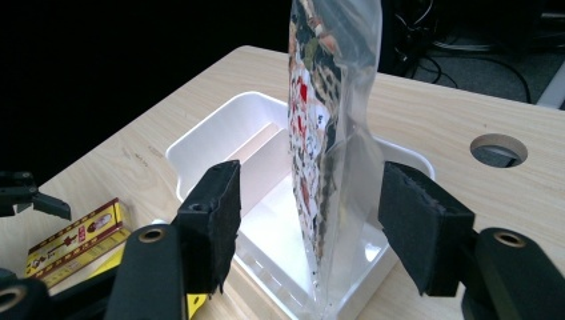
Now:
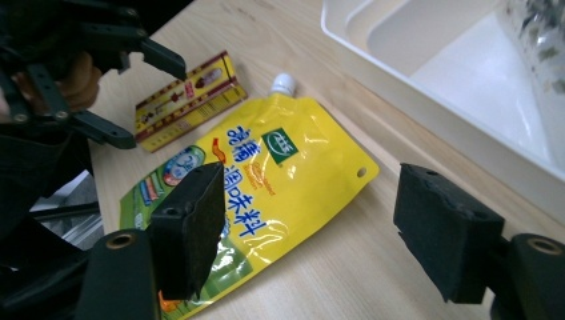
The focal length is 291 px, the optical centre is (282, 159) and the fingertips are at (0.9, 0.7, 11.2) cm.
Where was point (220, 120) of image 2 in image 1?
[108, 257]
